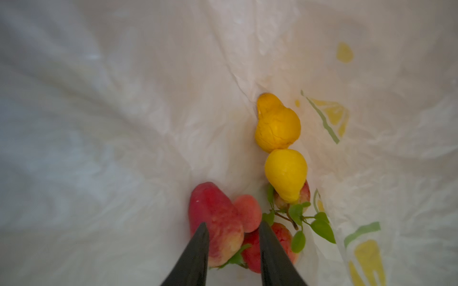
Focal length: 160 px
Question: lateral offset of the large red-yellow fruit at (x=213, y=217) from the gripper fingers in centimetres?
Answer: 1.7 to the left

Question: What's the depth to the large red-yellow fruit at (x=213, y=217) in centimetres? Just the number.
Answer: 14.2

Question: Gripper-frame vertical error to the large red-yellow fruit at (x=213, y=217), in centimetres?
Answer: 3.5 down

